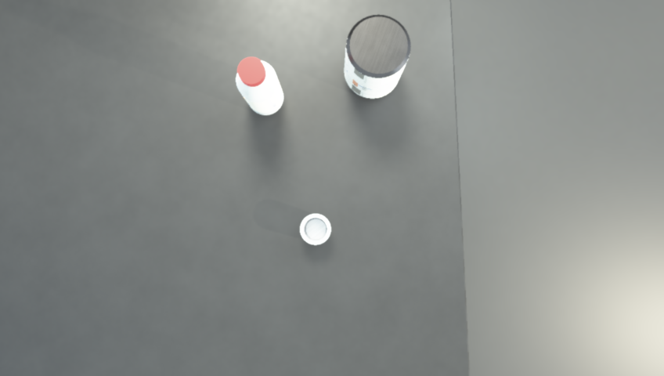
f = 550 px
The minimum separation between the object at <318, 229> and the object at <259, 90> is 14.4cm.
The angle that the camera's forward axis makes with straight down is 4 degrees.
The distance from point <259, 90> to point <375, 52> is 13.9cm.
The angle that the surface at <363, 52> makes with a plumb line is 90 degrees.
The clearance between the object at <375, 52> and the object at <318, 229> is 16.6cm.
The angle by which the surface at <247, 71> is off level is 0 degrees.
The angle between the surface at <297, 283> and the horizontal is 0 degrees.
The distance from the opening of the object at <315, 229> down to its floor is 2.3cm.
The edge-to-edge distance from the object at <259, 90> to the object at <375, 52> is 8.5cm.
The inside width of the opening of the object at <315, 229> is 3.0cm.
